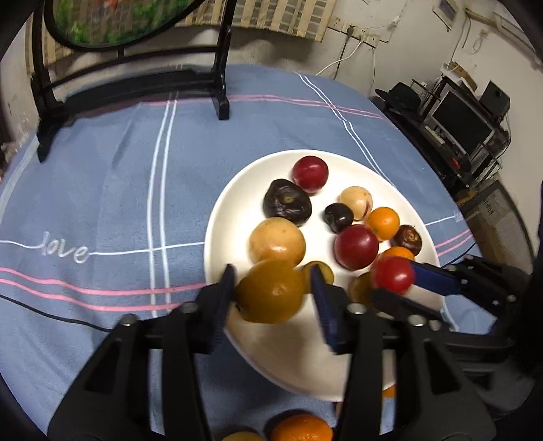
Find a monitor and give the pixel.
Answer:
(465, 122)

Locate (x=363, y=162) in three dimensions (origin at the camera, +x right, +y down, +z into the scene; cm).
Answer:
(14.5, -8.2, 29.6)

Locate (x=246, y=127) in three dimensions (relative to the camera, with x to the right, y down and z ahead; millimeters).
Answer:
(-37, -132, 292)

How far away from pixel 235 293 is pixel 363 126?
1.297 feet

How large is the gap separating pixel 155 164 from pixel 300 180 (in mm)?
168

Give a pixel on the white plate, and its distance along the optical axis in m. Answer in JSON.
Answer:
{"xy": [217, 221], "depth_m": 0.157}

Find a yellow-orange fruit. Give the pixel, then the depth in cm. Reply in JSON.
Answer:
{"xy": [269, 291], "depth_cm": 10.0}

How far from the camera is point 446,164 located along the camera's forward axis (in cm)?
71.1

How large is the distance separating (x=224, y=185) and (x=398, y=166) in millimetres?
302

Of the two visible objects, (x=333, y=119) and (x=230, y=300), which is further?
(x=333, y=119)

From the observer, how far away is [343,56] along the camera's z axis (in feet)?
2.705

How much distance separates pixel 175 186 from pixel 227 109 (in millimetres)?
166

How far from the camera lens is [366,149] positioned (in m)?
0.318

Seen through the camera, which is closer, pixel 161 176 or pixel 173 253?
pixel 173 253

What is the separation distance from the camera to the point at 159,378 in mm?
105

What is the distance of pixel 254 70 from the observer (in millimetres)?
424

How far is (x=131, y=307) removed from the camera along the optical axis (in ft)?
0.427

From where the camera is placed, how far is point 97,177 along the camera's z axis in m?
0.179

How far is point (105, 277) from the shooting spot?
135 mm

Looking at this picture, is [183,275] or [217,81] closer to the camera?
[183,275]
